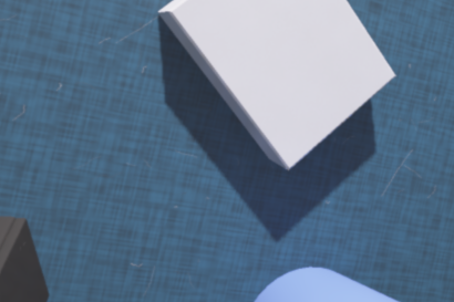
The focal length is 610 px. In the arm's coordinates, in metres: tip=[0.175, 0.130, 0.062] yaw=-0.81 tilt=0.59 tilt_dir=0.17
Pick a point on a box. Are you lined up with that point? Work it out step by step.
Box: pixel (279, 43)
Where the gripper would land: (176, 157)
Gap right in the image ≈ 0.032 m
Gap up in the image ≈ 0.043 m
Image right, in the arm's axes = (cos(yaw), sin(yaw)) = (cos(-0.81), sin(-0.81)) = (0.689, -0.724)
Image up, in the arm's axes = (-sin(yaw), cos(yaw)) = (0.724, 0.689)
Move = gap right × image right + gap up × image up = 0.032 × (0.689, -0.724) + 0.043 × (0.724, 0.689) = (0.053, 0.006) m
Target = tip + move = (0.175, 0.130) + (0.053, 0.006) = (0.228, 0.136) m
Length of the move = √(0.053² + 0.006²) = 0.053 m
Lined up (within 0.02 m)? 0.053 ≥ 0.02, so no
